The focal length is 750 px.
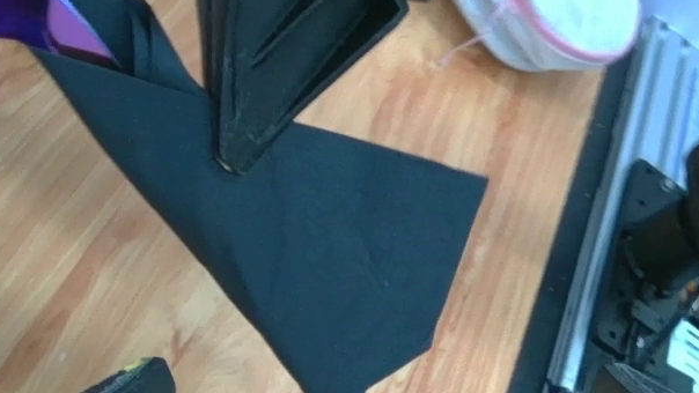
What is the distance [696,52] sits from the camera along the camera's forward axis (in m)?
0.803

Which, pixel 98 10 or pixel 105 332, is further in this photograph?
pixel 105 332

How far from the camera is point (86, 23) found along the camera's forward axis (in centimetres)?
25.0

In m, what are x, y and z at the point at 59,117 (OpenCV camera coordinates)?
(-0.169, -0.045, 0.454)

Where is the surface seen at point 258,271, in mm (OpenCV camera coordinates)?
(-33, 28, 278)

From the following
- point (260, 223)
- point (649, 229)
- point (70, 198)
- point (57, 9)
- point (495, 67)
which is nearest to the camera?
point (57, 9)

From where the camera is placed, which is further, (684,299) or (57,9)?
(684,299)

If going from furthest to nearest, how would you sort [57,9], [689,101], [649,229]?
[689,101], [649,229], [57,9]

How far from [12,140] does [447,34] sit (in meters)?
0.355

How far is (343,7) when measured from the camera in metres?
0.262

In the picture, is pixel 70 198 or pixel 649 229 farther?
pixel 649 229

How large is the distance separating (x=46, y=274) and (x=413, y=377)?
8.85 inches

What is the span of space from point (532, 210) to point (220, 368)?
11.29 inches

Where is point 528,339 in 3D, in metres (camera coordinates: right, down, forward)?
(0.128, 0.103, 0.527)

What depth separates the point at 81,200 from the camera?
1.426 feet

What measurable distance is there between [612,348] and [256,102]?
0.397m

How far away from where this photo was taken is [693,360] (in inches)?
22.85

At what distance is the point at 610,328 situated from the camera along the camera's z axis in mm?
555

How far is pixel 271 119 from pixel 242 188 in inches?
1.05

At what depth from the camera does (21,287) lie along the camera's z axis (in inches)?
15.64

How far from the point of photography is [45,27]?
0.809 ft

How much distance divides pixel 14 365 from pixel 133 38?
8.12 inches

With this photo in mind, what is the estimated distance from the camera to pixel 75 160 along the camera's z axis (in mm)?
445
